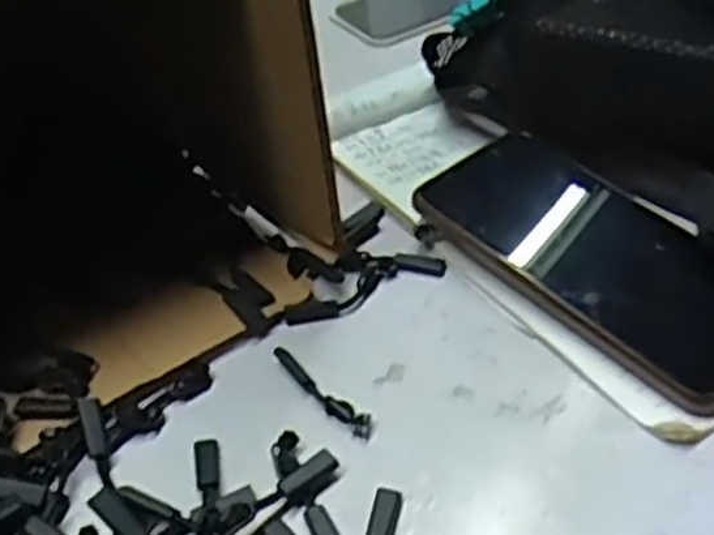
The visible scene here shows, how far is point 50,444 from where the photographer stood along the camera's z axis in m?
0.346

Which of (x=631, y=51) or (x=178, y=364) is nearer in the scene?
(x=178, y=364)

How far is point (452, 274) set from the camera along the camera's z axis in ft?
1.350

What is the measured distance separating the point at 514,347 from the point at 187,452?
0.456ft

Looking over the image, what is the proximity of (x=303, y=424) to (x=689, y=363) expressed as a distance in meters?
0.153

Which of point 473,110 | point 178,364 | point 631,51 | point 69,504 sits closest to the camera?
point 69,504

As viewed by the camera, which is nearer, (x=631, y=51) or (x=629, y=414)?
(x=629, y=414)

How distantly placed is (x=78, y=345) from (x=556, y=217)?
0.215 meters

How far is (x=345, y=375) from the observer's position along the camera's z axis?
1.219 ft

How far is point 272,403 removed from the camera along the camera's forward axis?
1.198 ft

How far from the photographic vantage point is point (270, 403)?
36.5cm

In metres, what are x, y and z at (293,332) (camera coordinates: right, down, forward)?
(-0.028, 0.028, 0.390)

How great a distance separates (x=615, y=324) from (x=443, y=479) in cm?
9.6

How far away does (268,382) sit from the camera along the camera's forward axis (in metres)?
0.373

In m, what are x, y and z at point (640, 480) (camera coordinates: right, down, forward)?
(0.102, 0.077, 0.324)

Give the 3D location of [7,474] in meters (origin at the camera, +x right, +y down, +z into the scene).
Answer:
(-0.129, 0.077, 0.336)

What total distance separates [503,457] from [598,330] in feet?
0.222

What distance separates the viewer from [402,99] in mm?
506

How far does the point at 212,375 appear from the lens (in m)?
0.381

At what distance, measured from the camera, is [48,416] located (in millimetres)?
354

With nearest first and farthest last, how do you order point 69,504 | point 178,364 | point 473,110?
point 69,504 → point 178,364 → point 473,110

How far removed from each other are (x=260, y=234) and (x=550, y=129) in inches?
5.97

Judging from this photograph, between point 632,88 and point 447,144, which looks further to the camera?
point 447,144
